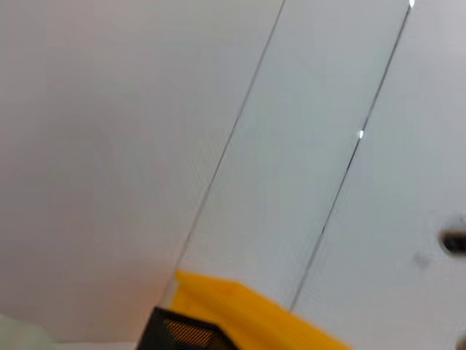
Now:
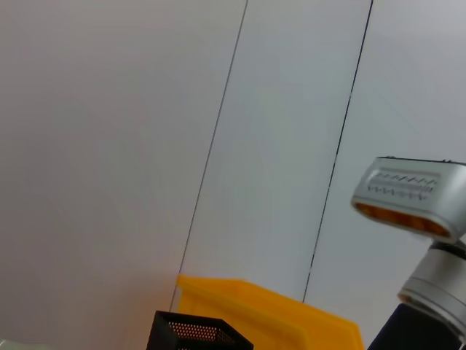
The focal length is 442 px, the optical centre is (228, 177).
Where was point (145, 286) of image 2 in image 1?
[140, 277]
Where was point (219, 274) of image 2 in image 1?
[215, 272]
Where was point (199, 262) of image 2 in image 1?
[197, 257]
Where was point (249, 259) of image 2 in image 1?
[247, 260]
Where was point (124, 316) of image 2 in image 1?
[116, 304]
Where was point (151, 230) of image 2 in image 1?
[154, 221]
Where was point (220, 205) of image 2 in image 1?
[226, 203]
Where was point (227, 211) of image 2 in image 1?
[232, 209]
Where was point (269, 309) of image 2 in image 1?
[263, 315]
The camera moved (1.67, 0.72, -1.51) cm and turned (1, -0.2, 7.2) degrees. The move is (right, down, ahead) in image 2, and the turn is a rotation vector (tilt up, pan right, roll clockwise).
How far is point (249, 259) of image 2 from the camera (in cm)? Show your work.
Same point in image 1: (247, 260)
Lens distortion: small
Without the rotation = (247, 260) rotated by (-1, 0.2, -7.2) degrees = (259, 265)
Disparity in x = 259 − 249 = 10 px
Pixels from centre = 259 − 228 = 31 px
Depth = (focal length × move right − pixels from centre × move ahead) ÷ disparity = (442 × 1.67 − 31 × (-1.51)) ÷ 10 = (738.14 − (-46.81)) ÷ 10 = 784.95 ÷ 10 = 78.5 cm
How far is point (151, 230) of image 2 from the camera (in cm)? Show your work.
Same point in image 1: (154, 221)
Lens distortion: small
Without the rotation = (154, 221) rotated by (-1, 0.2, -7.2) degrees = (162, 238)
Disparity in x = 162 − 151 = 11 px
Pixels from centre = 162 − 228 = -66 px
Depth = (focal length × move right − pixels from centre × move ahead) ÷ disparity = (442 × 1.67 − (-66) × (-1.51)) ÷ 11 = (738.14 − 99.66) ÷ 11 = 638.48 ÷ 11 = 58.0 cm
